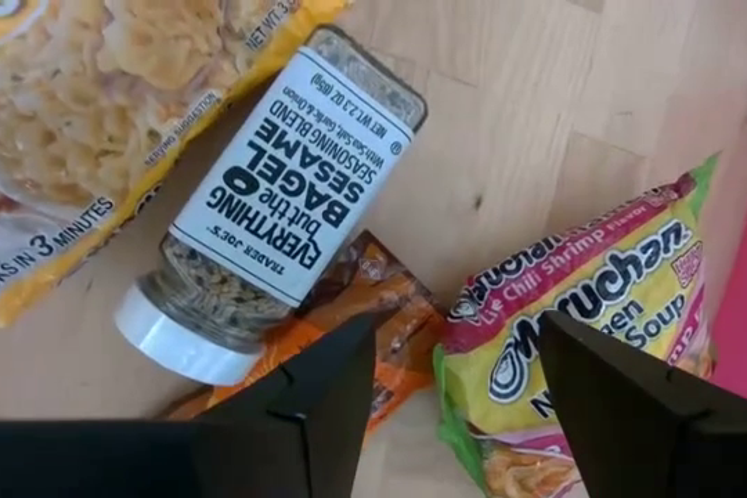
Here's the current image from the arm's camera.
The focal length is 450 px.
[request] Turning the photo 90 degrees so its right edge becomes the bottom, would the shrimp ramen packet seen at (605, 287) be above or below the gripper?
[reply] below
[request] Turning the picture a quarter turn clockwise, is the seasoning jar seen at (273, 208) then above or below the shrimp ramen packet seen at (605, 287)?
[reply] above
